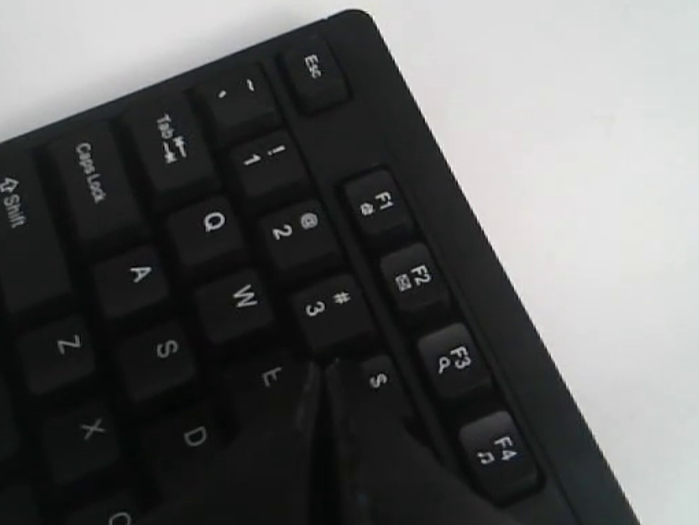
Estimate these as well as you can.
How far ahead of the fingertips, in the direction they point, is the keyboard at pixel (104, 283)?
3.6cm

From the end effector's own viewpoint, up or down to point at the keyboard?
up

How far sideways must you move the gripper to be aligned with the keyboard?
left by 4.7cm

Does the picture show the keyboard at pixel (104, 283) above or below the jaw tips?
above

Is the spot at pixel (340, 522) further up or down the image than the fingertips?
down

